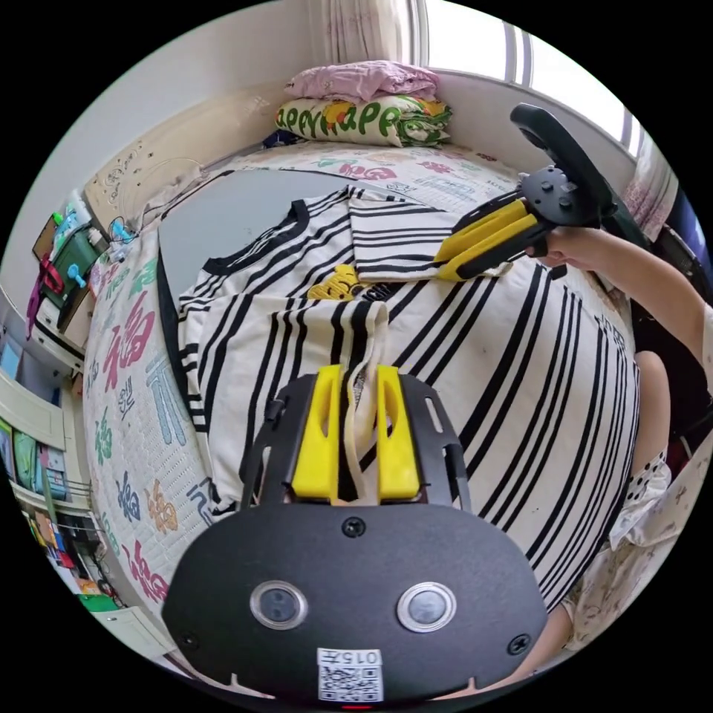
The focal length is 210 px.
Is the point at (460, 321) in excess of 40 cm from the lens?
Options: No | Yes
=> No
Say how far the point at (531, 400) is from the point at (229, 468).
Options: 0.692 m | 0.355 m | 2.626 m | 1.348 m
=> 0.355 m
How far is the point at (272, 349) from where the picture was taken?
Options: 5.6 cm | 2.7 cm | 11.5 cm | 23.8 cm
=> 23.8 cm
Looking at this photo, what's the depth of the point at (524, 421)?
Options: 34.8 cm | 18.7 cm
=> 18.7 cm
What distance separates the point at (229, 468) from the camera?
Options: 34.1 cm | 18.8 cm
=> 18.8 cm
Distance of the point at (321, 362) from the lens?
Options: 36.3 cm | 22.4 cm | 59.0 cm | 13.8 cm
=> 22.4 cm
